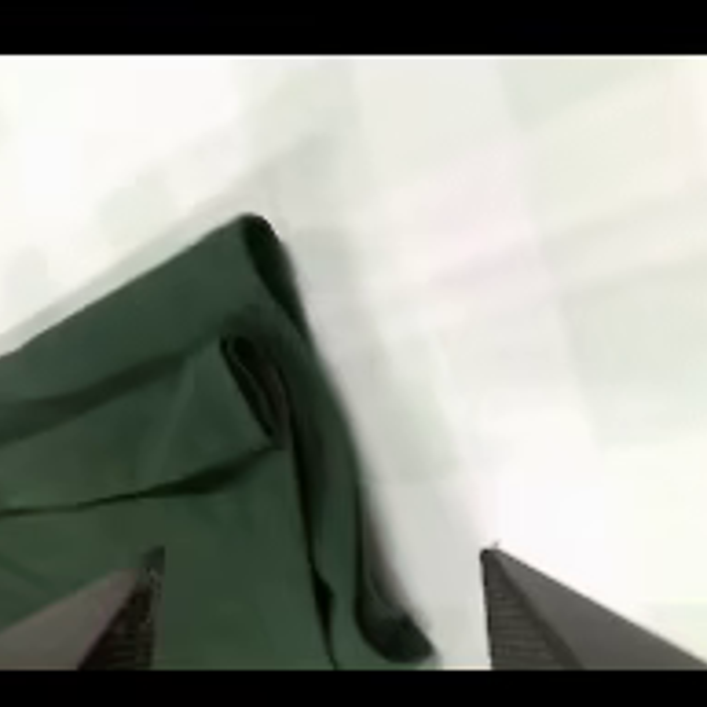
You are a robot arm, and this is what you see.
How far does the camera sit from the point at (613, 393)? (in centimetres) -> Approx. 20.9 cm.
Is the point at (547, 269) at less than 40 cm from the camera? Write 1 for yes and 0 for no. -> 1
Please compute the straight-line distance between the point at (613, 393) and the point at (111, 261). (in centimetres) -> Approx. 19.4 cm.
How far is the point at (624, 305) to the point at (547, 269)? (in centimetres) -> Approx. 2.1 cm.
